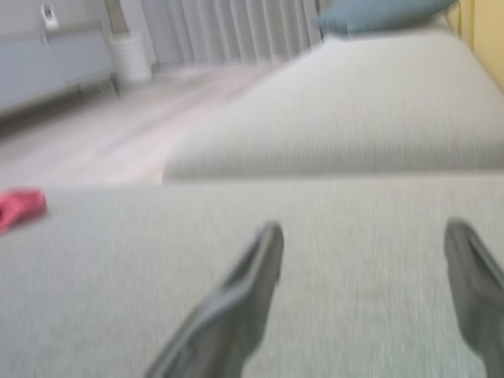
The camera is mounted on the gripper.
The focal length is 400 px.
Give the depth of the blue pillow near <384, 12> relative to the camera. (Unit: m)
1.48 m.
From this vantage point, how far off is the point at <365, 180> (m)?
0.34 m.
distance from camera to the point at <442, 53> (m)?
0.93 m.
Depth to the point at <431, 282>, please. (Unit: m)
0.19 m.
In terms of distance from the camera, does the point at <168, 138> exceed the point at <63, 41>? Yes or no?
No.
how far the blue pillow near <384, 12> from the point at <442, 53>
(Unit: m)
0.64 m.
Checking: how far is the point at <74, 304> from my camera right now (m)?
0.26 m.
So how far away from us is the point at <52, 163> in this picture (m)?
1.94 m.
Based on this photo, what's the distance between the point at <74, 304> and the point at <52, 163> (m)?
1.83 m.
